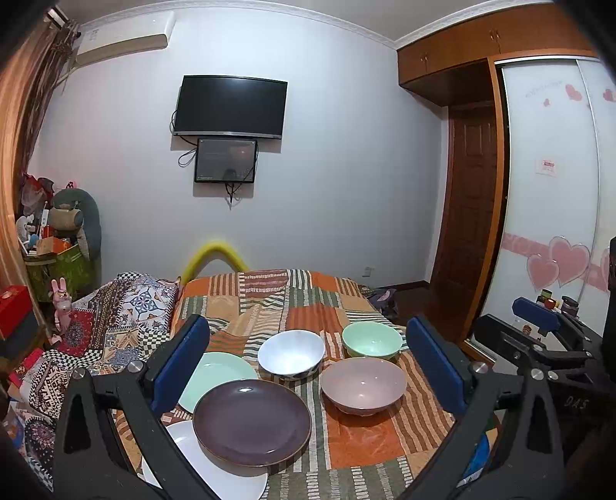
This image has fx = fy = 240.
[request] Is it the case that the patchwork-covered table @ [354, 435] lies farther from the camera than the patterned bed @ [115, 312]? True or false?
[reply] False
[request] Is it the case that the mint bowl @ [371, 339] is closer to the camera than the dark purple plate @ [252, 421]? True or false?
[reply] False
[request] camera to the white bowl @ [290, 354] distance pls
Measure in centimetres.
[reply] I'd say 50.3 centimetres.
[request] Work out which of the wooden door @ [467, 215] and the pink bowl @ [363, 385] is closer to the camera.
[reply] The pink bowl is closer to the camera.
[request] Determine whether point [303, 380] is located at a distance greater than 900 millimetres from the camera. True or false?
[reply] False
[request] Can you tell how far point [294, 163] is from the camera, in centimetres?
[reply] The camera is 160.3 centimetres from point [294, 163].
